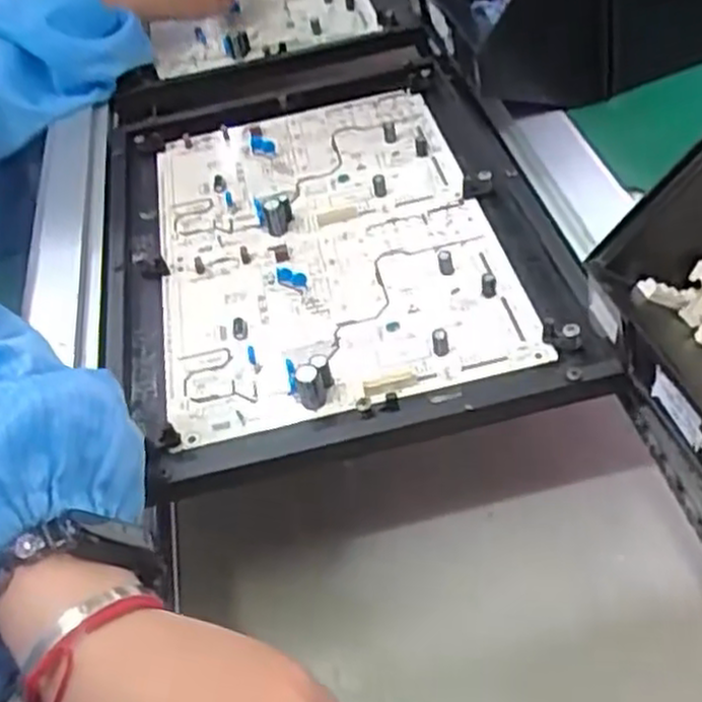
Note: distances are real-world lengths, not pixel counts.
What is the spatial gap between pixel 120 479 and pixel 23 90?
16.43 inches

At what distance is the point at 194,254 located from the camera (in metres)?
0.489

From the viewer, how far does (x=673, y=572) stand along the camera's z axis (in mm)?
401

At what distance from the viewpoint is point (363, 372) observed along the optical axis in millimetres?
400

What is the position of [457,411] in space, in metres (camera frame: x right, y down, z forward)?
(0.050, 0.029, 0.371)

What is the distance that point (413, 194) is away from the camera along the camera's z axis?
499 millimetres

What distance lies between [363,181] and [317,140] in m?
0.069

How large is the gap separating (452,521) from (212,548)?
13.6 cm

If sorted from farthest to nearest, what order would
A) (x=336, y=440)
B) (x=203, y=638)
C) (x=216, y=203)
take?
(x=216, y=203), (x=336, y=440), (x=203, y=638)

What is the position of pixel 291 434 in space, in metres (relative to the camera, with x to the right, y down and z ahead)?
(-0.029, 0.040, 0.377)

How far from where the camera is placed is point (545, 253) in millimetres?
444

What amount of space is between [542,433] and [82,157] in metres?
0.422

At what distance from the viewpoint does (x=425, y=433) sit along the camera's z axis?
37.1 cm

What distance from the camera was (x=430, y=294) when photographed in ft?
1.429

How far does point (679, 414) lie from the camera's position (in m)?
0.297

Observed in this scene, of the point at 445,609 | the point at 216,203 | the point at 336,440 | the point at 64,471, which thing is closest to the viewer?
the point at 64,471

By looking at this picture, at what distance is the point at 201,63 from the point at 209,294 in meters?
0.309

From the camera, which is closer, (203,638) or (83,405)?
(203,638)

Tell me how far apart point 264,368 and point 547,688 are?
21.0 cm

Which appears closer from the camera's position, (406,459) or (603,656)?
(603,656)

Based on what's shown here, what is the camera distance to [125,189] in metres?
0.545

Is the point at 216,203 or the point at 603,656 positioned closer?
the point at 603,656

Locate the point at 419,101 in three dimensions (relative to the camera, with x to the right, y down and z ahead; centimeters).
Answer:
(5.1, -18.4, 57.6)
